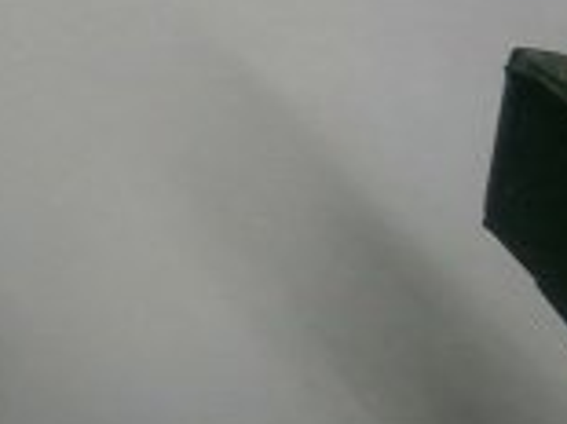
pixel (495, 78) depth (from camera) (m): 0.153
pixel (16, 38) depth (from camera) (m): 0.173
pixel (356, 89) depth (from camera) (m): 0.156
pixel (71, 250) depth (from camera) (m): 0.152
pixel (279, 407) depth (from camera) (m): 0.137
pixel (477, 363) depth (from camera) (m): 0.135
